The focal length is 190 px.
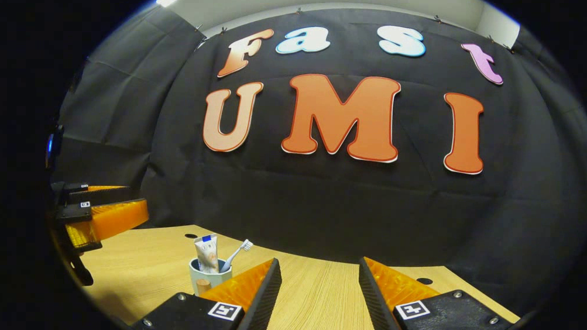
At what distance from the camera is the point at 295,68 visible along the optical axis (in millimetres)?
599

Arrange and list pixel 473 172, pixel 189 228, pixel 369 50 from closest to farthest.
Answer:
pixel 473 172
pixel 369 50
pixel 189 228

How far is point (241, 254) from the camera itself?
0.545 metres

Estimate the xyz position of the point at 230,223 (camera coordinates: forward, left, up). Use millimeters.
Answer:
(672, 251, -249)

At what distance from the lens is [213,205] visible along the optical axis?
703 mm

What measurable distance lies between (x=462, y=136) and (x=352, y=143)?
36.3 cm

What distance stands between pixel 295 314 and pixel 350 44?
913 millimetres

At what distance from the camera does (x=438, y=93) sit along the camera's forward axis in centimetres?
43.2

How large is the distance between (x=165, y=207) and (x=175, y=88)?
27.56 inches

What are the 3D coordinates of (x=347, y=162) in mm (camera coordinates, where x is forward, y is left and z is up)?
(535, -159, 10)

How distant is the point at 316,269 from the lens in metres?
0.485

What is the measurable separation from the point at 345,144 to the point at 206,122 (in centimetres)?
56.8

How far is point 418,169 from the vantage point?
46.1cm

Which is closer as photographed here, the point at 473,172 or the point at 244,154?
the point at 473,172

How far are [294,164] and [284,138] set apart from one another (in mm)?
100

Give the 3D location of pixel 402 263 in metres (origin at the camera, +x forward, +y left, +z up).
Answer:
(0.459, -0.351, -0.366)

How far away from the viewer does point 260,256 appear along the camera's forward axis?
552 mm

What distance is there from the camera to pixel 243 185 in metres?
0.651

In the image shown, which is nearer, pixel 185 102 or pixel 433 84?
pixel 433 84

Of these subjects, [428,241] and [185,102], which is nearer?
[428,241]

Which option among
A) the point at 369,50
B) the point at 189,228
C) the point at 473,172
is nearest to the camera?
the point at 473,172

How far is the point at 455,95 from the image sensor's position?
398 millimetres

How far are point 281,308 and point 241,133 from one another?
2.007ft
